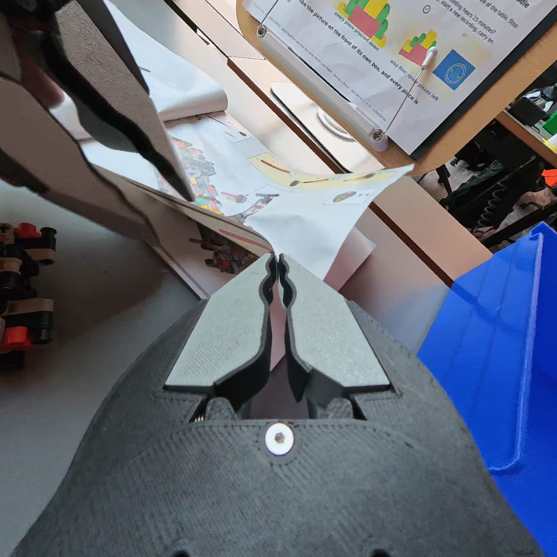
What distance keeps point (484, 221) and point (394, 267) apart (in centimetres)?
154.1

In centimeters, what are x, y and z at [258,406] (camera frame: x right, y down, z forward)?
(-1.4, 8.6, 15.7)

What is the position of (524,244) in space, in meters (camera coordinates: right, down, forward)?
(0.247, -0.034, 0.235)

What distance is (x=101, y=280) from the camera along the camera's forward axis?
0.522ft

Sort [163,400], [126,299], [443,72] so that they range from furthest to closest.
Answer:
1. [443,72]
2. [126,299]
3. [163,400]

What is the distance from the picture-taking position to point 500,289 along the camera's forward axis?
203mm

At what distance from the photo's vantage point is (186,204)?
0.531 feet

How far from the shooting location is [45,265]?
0.461 feet

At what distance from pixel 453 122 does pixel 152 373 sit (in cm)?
35.4

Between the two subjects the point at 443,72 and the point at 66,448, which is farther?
the point at 443,72

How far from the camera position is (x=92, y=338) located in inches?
5.59

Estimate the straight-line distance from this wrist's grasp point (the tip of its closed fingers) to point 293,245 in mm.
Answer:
17

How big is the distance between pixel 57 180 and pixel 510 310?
280mm

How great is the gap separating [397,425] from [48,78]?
0.218 meters

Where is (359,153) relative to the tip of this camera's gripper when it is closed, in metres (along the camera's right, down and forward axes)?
(0.136, -0.193, 0.235)

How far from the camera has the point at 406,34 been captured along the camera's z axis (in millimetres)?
250

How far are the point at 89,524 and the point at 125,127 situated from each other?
16.8 centimetres

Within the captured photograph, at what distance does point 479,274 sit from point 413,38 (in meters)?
0.266

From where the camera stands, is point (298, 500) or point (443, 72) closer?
point (298, 500)

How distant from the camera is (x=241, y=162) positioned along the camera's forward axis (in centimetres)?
26.5

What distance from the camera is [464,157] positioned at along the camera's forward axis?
1743mm

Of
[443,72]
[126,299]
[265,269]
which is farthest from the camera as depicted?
[443,72]

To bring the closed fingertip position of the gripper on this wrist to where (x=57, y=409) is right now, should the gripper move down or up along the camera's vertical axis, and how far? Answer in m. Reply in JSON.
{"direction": "down", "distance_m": 0.083}

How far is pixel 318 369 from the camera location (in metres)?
0.068

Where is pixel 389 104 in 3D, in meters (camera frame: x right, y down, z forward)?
(0.126, -0.197, 0.266)

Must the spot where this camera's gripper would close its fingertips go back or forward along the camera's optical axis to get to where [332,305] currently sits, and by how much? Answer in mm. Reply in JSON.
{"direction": "back", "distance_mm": 59}

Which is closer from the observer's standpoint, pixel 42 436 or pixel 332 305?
pixel 332 305
